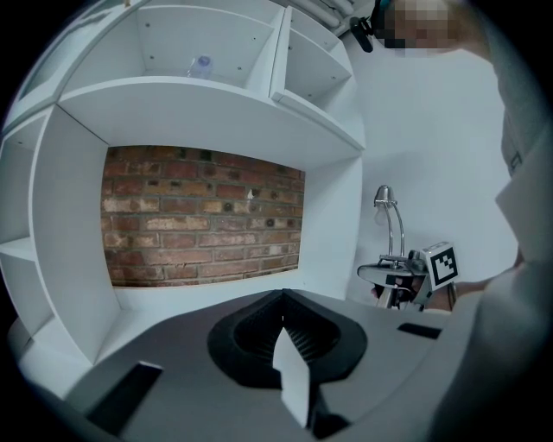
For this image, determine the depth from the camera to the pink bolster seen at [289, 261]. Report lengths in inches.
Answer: Not in the image.
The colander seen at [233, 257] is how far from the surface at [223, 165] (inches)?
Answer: Colander not found.
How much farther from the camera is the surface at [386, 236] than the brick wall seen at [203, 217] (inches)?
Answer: 3.6 inches.
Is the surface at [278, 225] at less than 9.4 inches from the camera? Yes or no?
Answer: No.
